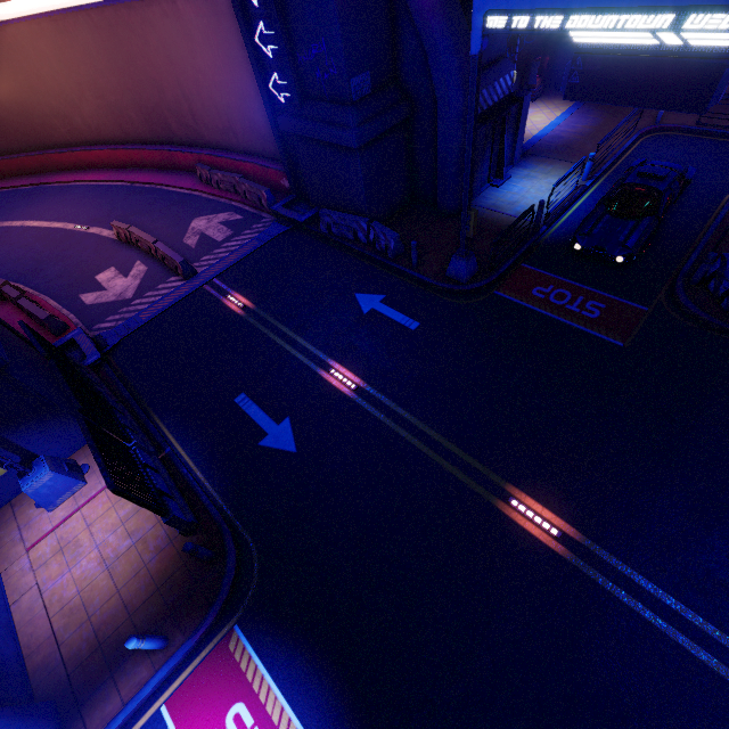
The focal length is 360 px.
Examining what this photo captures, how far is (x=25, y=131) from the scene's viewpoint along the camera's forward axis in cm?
2538

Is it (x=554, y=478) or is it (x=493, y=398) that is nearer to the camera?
(x=554, y=478)

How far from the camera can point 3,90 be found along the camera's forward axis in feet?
76.8

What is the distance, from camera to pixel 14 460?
9.86 metres

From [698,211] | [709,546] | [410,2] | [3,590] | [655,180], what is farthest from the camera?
[698,211]

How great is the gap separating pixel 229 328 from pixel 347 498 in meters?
7.98

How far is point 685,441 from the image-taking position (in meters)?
8.66

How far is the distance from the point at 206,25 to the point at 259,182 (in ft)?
21.1

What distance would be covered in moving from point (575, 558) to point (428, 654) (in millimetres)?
3557

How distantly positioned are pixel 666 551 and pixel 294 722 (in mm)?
7978

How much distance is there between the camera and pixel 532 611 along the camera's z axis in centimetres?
717

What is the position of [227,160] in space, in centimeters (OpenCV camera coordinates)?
(-764, -1139, 2030)

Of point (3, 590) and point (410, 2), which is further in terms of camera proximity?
point (410, 2)

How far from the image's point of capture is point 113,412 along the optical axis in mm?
10375

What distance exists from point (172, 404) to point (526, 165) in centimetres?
1813

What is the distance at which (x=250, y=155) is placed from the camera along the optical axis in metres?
19.8

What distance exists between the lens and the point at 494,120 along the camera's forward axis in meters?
14.5

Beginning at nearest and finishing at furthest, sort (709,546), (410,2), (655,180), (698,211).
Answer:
(709,546) < (410,2) < (655,180) < (698,211)

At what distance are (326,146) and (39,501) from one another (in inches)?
580

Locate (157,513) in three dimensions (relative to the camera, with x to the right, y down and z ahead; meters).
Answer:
(-4.51, 3.24, 7.95)

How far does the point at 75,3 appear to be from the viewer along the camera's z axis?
61.0 ft

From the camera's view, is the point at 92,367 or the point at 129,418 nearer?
the point at 129,418

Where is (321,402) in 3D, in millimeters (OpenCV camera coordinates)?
(-1281, 1144, 10930)
